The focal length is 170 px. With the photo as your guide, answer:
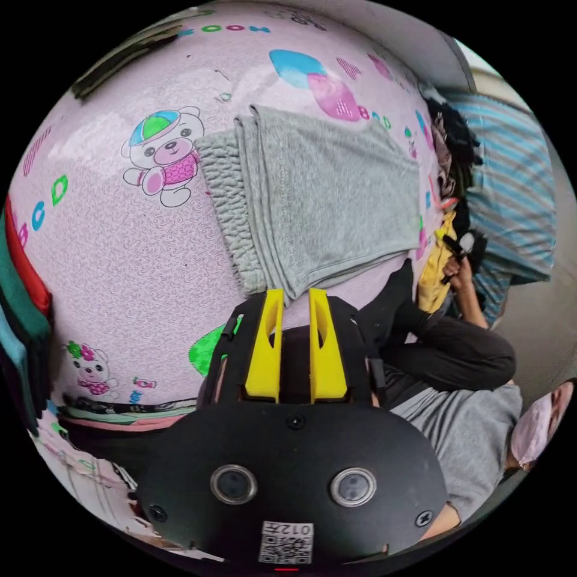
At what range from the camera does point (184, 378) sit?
27.5 cm

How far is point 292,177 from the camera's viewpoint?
0.21 m

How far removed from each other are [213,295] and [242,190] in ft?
0.55

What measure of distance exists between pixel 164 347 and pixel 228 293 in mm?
152

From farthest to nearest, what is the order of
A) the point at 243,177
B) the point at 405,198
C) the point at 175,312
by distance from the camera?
the point at 405,198, the point at 175,312, the point at 243,177

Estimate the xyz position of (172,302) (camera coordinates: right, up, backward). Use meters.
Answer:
(-0.186, -0.015, -0.228)

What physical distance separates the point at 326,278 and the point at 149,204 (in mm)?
344

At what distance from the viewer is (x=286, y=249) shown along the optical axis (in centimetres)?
25.1

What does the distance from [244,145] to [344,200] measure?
220mm

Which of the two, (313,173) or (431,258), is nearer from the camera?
(313,173)

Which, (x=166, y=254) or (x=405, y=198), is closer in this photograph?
(x=166, y=254)

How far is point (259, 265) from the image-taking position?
23.2 centimetres

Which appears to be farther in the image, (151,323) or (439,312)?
(439,312)

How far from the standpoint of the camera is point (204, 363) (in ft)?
0.95

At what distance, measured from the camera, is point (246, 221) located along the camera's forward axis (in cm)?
21.2

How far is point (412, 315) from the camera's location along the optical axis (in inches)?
20.02

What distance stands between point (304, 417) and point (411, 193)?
70.7 centimetres

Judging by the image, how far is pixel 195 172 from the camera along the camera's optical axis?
0.18 metres

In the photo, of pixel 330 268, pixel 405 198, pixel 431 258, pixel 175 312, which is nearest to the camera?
pixel 175 312

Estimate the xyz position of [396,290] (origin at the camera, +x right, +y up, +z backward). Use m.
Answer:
(0.361, 0.010, -0.507)

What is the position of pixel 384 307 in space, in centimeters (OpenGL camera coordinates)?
(29.3, -4.5, -47.9)

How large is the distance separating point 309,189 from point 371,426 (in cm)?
29.2

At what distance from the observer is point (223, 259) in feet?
0.83
